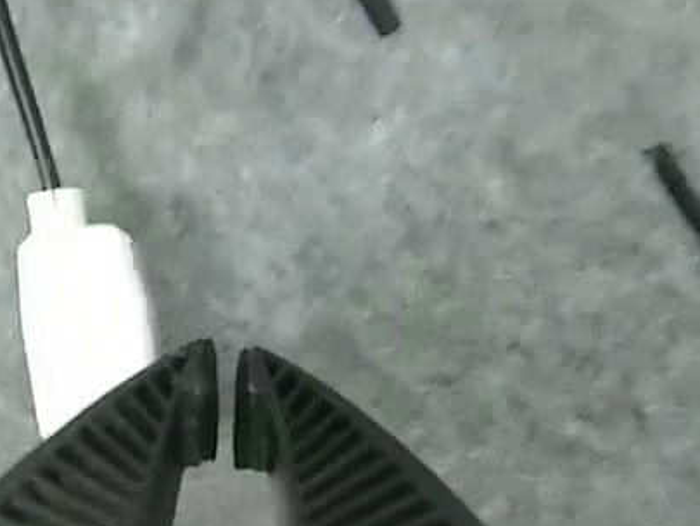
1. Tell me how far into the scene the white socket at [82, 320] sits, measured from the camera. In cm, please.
It's 13.5 cm away.
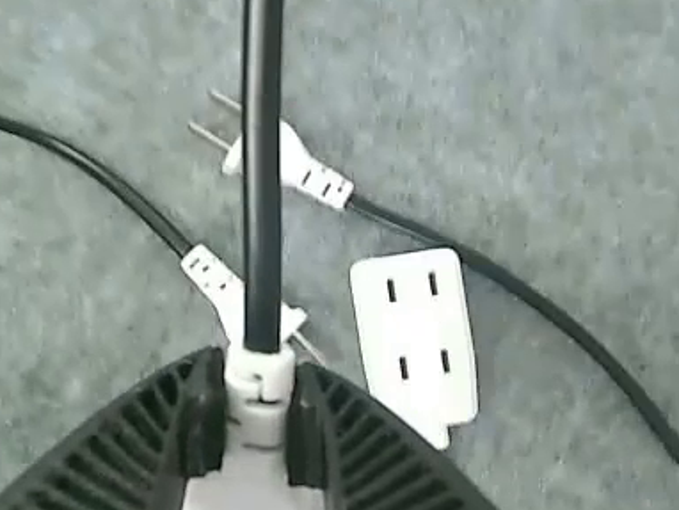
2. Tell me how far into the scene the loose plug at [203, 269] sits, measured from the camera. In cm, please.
It's 23.8 cm away.
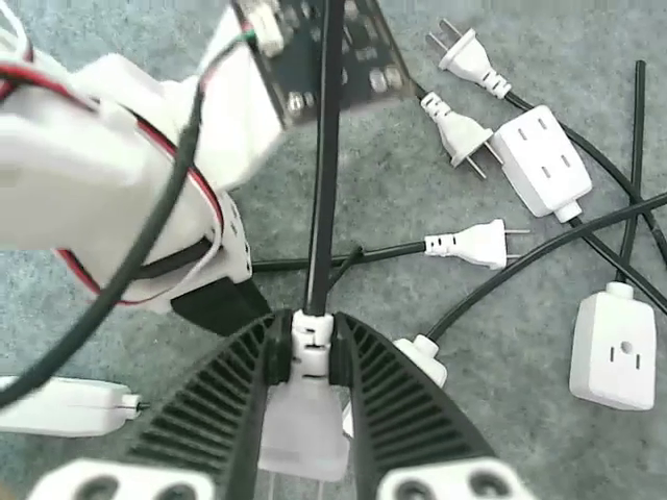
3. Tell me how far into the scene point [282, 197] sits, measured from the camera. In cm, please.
It's 24.4 cm away.
